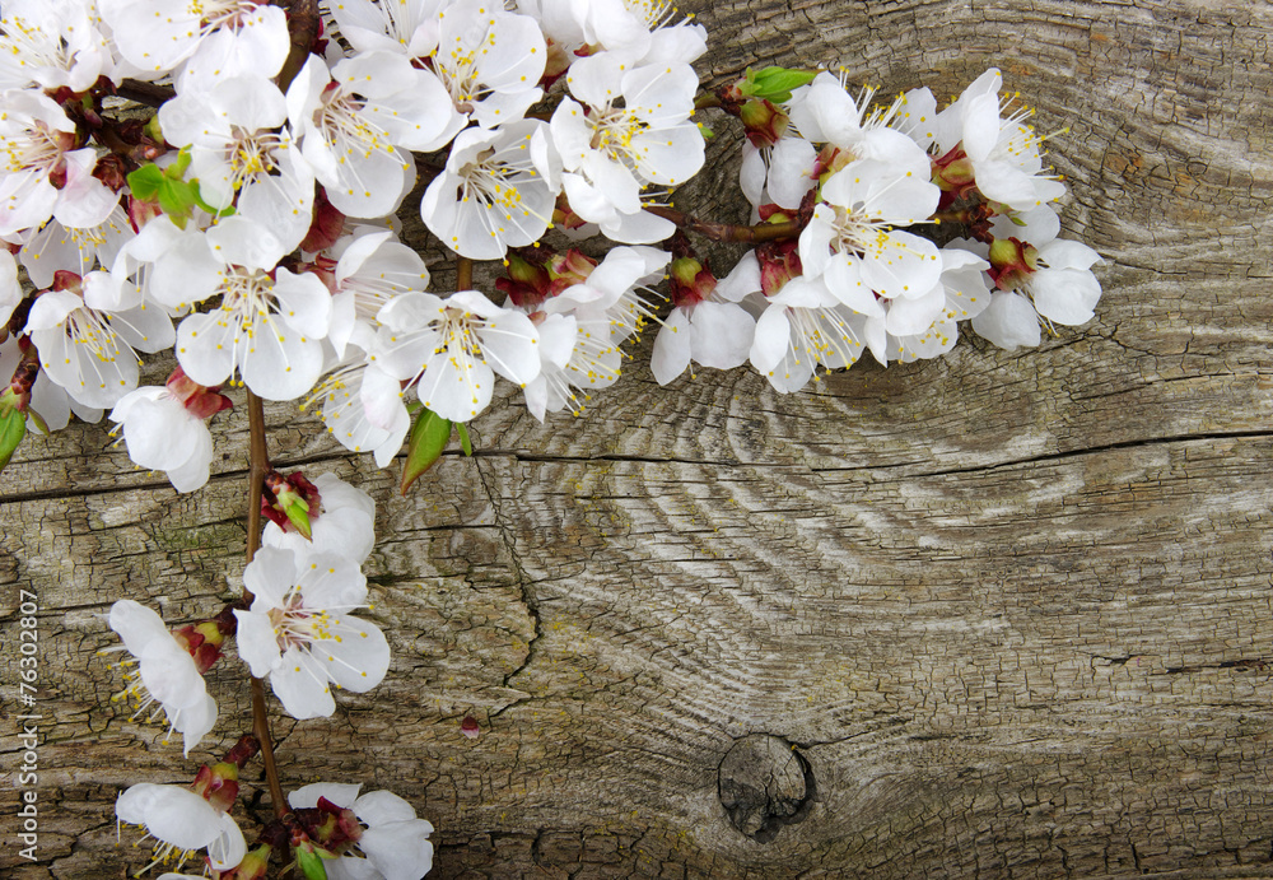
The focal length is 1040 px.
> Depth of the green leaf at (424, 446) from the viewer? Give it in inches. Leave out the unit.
6.6
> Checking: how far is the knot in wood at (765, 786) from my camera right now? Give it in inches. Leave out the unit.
8.2
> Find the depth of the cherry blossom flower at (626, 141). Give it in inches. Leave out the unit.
6.5
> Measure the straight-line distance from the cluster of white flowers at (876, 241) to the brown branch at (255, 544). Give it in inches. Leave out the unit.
4.7
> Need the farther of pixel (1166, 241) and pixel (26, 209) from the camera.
pixel (1166, 241)
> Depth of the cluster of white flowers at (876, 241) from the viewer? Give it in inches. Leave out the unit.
6.9
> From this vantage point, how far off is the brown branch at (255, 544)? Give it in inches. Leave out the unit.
7.2
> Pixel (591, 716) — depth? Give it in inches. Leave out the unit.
8.4
